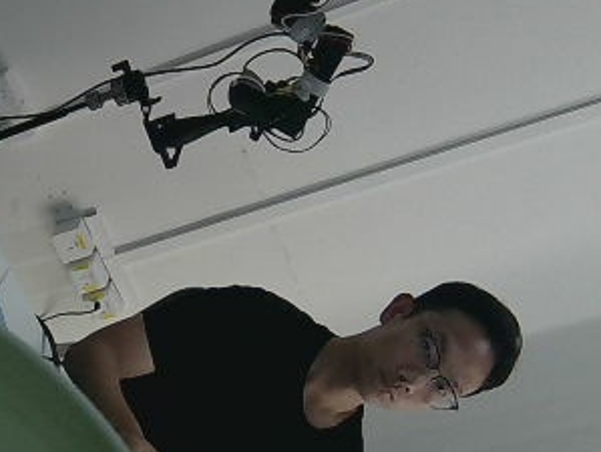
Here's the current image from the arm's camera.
Range to the point at (386, 19)?
about 7.4 feet

Report the depth value at the point at (394, 280).
about 8.2 feet

How far is the point at (517, 91) from where the picture was taken?
about 7.6 feet

Work out how far the point at (151, 15) is from the camera's viewpoint.
about 7.3 feet

Estimate the camera's range to the point at (316, 376).
about 5.1 feet

Is it the case that the point at (587, 205) is closer to the camera than the point at (457, 382)?
no

What's the straight distance from the point at (316, 376) over to the point at (587, 205)?
about 3.7 feet

